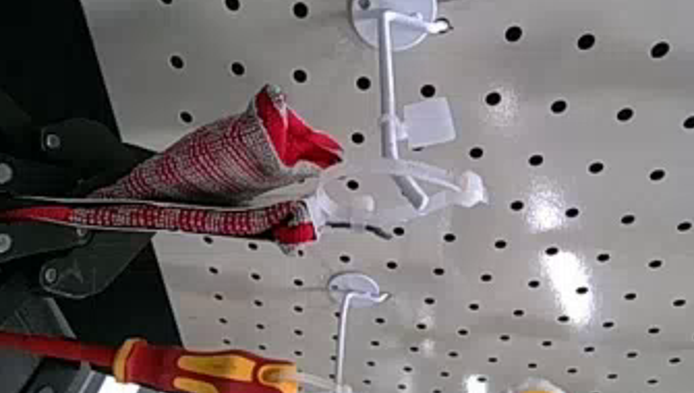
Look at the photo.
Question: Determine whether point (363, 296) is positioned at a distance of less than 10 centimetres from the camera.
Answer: no

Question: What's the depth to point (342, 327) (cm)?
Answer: approx. 28 centimetres

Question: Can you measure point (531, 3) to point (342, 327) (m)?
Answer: approx. 0.20 metres

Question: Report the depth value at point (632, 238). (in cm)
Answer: approx. 25 centimetres

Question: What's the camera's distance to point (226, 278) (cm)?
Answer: approx. 31 centimetres

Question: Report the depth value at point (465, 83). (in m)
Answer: approx. 0.20 metres

